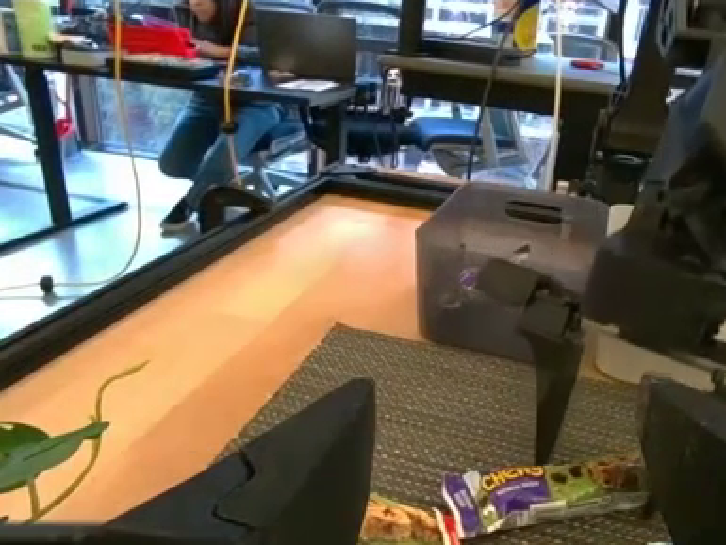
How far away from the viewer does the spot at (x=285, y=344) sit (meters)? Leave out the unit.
0.45
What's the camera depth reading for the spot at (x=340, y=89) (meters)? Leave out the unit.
2.16
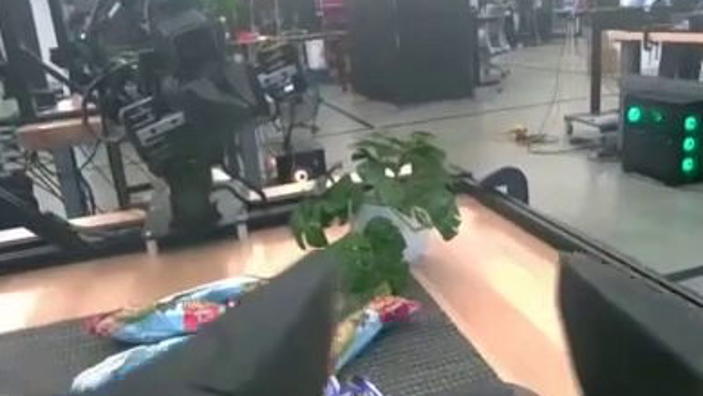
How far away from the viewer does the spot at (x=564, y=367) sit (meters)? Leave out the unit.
0.42
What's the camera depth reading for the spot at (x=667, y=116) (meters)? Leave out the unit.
3.31
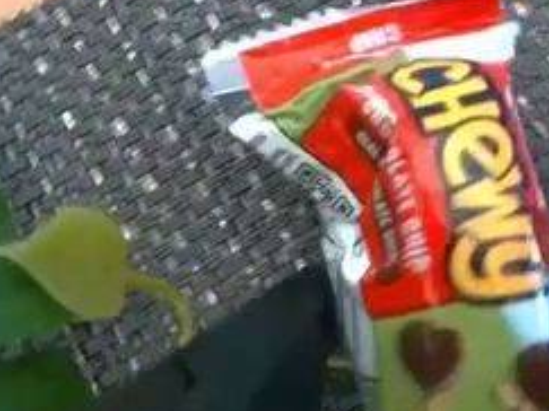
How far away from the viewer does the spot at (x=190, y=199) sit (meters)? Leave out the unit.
0.12
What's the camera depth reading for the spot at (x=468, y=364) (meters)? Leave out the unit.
0.08
